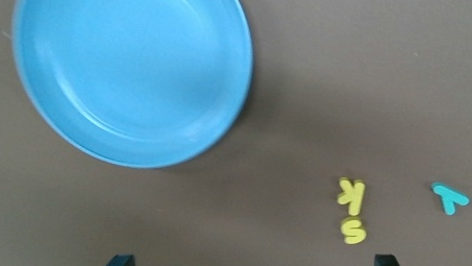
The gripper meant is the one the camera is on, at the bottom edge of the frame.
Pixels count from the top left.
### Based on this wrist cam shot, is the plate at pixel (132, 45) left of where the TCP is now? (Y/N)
Y

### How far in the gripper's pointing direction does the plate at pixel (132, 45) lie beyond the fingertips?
Around 196 millimetres

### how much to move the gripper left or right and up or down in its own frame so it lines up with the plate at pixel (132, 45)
119 millimetres left; 103 millimetres up

